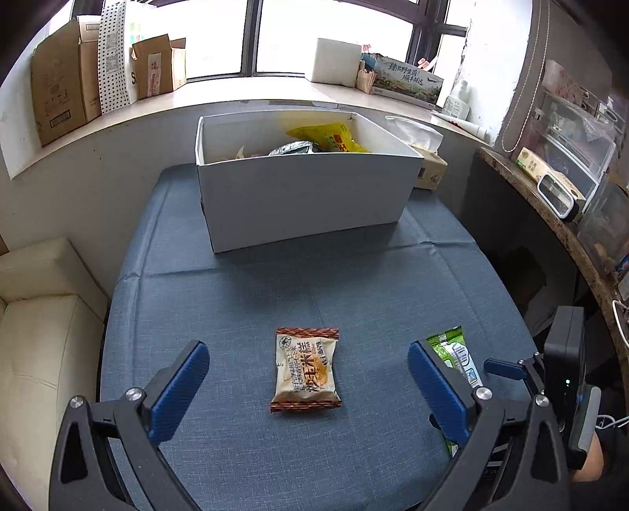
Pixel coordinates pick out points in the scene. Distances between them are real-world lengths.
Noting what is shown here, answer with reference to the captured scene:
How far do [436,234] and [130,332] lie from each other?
460 mm

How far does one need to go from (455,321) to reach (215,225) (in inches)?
12.32

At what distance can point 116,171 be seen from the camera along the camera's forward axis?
37.5cm

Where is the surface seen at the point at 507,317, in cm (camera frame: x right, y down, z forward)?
(30.2, 7.0, 27.5)

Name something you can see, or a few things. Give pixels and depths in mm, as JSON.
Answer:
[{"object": "yellow packet", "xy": [334, 135], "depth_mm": 307}, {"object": "white box", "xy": [307, 197], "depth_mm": 270}, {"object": "small tan snack pack", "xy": [307, 372], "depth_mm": 192}]

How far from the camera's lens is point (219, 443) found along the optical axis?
0.511 feet

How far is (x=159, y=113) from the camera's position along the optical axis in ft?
1.065

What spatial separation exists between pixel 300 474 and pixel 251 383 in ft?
0.309

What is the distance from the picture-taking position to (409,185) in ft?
1.028

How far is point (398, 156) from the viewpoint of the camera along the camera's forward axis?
26.4 centimetres

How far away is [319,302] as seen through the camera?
260mm

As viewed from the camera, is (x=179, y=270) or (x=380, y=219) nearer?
(x=179, y=270)

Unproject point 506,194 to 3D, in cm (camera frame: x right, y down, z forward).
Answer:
(81.2, -32.3, 71.3)

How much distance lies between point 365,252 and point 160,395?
0.962ft

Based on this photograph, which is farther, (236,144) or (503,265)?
(503,265)

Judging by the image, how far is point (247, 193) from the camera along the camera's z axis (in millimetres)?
237

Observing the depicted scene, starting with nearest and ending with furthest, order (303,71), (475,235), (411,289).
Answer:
(411,289), (303,71), (475,235)

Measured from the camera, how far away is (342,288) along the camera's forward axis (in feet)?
0.905
